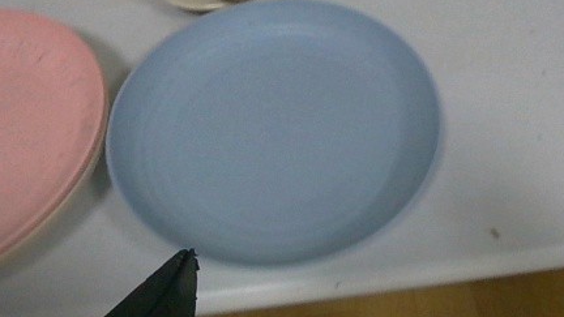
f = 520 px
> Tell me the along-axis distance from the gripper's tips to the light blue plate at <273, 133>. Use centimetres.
24.5 centimetres.
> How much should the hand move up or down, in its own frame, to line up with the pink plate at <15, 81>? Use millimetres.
89 millimetres down.
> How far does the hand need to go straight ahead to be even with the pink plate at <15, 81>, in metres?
0.281 metres.
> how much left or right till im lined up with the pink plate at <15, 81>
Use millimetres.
258 millimetres left.
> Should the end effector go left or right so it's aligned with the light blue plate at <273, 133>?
Left.
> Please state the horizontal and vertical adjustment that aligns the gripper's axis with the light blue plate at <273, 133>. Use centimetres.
6.0 centimetres left, then 11.4 centimetres down.
